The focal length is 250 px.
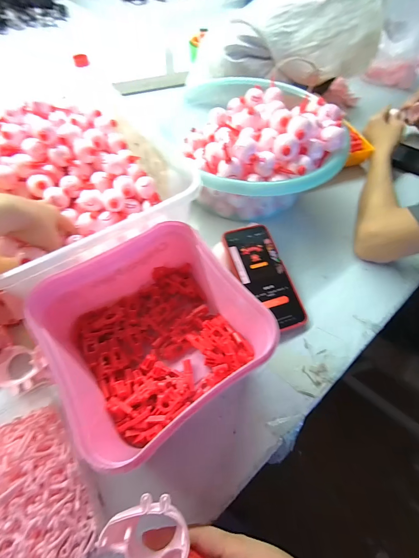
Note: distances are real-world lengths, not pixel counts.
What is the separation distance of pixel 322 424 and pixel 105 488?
920mm

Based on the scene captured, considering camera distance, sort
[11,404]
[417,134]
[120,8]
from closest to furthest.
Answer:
[11,404]
[417,134]
[120,8]

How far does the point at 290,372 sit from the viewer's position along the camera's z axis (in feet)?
1.07

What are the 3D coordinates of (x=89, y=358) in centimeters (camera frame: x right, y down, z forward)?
(-14.1, 9.3, 29.8)

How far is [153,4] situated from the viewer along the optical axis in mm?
1080

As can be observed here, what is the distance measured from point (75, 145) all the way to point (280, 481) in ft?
3.88

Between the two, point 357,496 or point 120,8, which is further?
point 120,8

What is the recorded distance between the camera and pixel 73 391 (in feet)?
0.73

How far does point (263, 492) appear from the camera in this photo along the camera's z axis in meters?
0.92

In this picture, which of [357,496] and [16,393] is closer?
[16,393]

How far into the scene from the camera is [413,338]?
1.960 feet

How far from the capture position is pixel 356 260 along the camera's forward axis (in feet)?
1.35

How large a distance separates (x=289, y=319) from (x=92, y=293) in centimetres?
26.0

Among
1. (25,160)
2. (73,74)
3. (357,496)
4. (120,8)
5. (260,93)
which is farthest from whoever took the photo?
(120,8)

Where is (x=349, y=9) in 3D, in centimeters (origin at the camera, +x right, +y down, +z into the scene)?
(27.4, -52.7, 49.7)

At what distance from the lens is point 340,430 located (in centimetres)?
92.2

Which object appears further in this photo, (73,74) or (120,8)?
(120,8)

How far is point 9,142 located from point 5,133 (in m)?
0.01

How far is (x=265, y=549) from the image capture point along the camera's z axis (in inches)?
8.37

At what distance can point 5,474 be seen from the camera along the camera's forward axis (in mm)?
232

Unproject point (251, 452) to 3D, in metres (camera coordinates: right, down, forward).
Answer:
(0.047, 0.192, 0.282)

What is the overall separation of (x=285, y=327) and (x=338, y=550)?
959 millimetres

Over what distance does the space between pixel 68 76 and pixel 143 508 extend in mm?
1259
